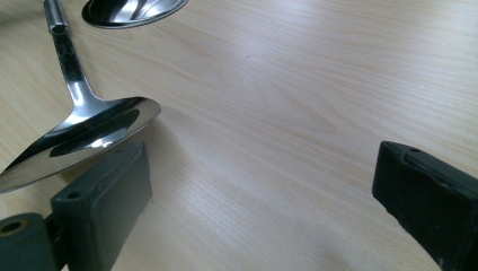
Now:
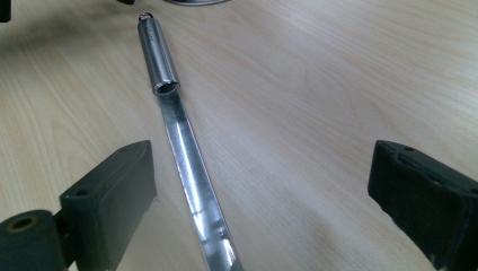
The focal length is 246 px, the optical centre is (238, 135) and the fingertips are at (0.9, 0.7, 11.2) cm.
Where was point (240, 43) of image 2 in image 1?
[164, 53]
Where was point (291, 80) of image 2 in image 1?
[207, 76]
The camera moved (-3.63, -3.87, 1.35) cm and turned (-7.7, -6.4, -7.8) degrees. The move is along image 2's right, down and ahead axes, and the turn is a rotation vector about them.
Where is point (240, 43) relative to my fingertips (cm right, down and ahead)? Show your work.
In image 1: (164, 53)
Lens distortion: small
Without the rotation = (164, 53) rotated by (7.7, 6.4, 7.8) degrees = (204, 9)
Disparity in x = 204 - 240 = -36 px
Pixels from centre = 204 - 238 = -34 px
Depth = (focal length · move right - pixels from centre · move ahead) / disparity = (246 · (-3.63) - (-34) · 1.35) / (-36) = (-892.98 - (-45.9)) / (-36) = -847.08 / (-36) = 23.5 cm
Right of the camera = (x - centre x) · depth / focal length = (240 - 238) · 23.5 / 246 = 0.2 cm
Down from the camera = (y - centre y) · depth / focal length = (43 - 135) · 23.5 / 246 = -8.8 cm
From the fingertips = (right, down, depth) - fingertips = (0.2, -8.8, 23.5) - (0.9, 0.7, 11.2) = (-0.7, -9.5, 12.3) cm
If I closed now, would that point be between the fingertips? no
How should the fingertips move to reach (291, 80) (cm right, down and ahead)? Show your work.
In image 1: (207, 76)
Lens distortion: small
Without the rotation = (207, 76) rotated by (7.7, 6.4, 7.8) degrees = (245, 38)
Disparity in x = 245 - 291 = -46 px
Pixels from centre = 245 - 238 = 7 px
Depth = (focal length · move right - pixels from centre · move ahead) / disparity = (246 · (-3.63) - 7 · 1.35) / (-46) = (-892.98 - 9.45) / (-46) = -902.43 / (-46) = 19.6 cm
Right of the camera = (x - centre x) · depth / focal length = (291 - 238) · 19.6 / 246 = 4.2 cm
Down from the camera = (y - centre y) · depth / focal length = (80 - 135) · 19.6 / 246 = -4.4 cm
From the fingertips = (right, down, depth) - fingertips = (4.2, -4.4, 19.6) - (0.9, 0.7, 11.2) = (3.3, -5.1, 8.4) cm
If I closed now, would that point be between the fingertips? no
